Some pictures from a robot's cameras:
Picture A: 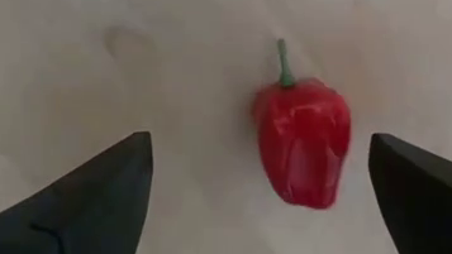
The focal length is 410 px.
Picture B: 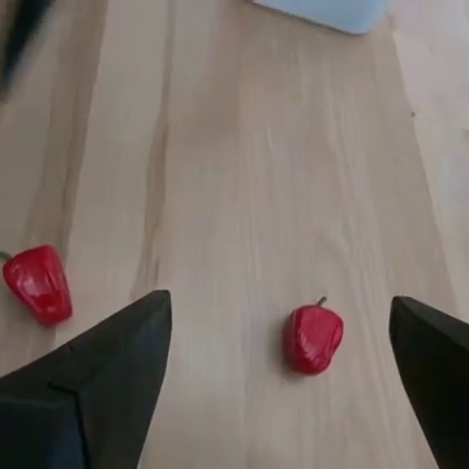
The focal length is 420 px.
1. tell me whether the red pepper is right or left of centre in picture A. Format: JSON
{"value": "right"}
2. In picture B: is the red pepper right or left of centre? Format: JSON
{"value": "left"}
